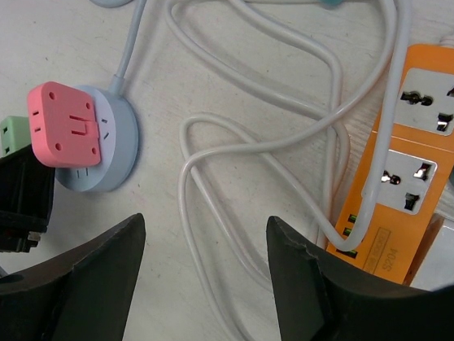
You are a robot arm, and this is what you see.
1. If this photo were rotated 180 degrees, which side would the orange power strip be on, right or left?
left
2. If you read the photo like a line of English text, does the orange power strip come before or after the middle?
after
